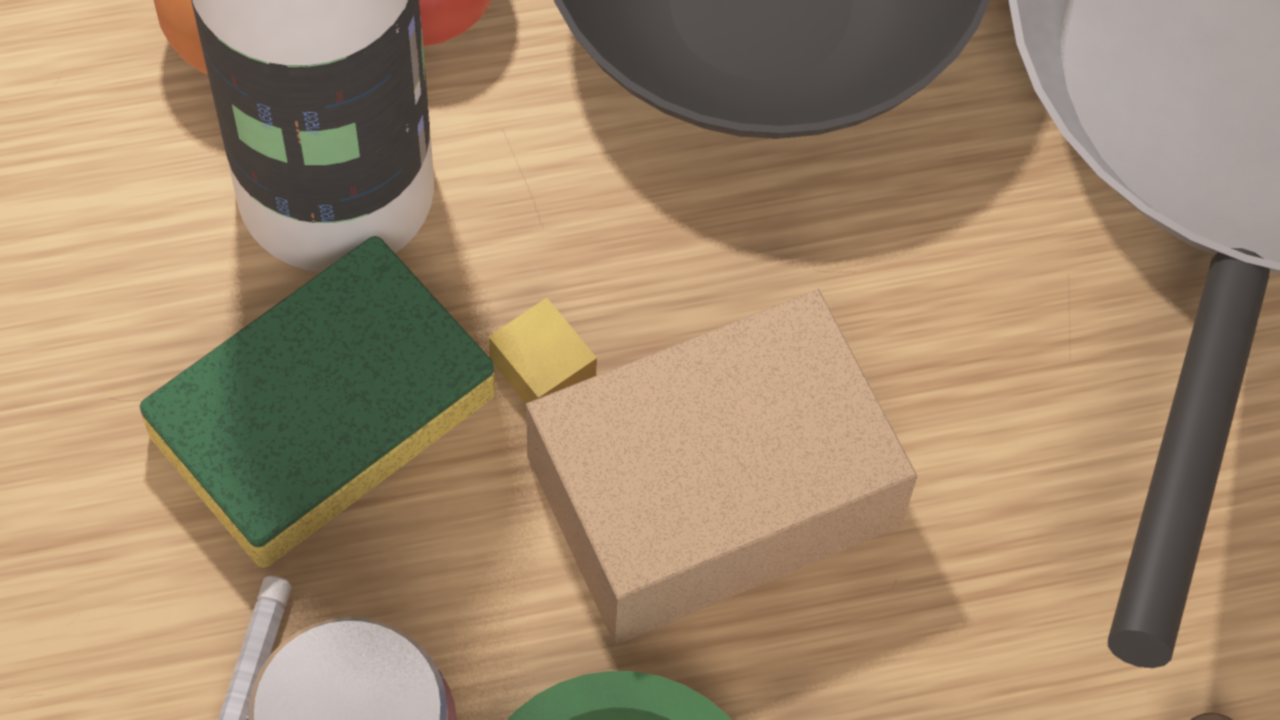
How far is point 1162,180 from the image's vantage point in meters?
1.041

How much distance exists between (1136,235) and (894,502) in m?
0.163

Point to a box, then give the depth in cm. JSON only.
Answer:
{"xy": [718, 465], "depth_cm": 93.6}

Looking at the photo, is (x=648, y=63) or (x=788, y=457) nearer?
(x=788, y=457)

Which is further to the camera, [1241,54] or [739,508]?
[1241,54]

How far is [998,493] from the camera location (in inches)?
38.90

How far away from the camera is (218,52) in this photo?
0.897 meters

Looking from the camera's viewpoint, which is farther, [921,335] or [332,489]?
[921,335]

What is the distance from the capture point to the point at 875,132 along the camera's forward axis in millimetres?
1051

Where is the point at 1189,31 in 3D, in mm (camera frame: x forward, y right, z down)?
(1070, 218, -130)

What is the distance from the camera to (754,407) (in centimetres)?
94.6

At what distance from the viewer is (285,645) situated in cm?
85.3

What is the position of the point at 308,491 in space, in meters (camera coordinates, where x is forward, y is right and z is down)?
(0.952, -0.117, 0.046)

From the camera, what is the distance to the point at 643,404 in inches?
37.23

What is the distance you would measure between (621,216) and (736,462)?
0.138 m

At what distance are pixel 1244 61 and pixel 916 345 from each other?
0.183 m

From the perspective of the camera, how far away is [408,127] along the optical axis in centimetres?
95.7

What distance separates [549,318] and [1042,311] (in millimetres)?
188
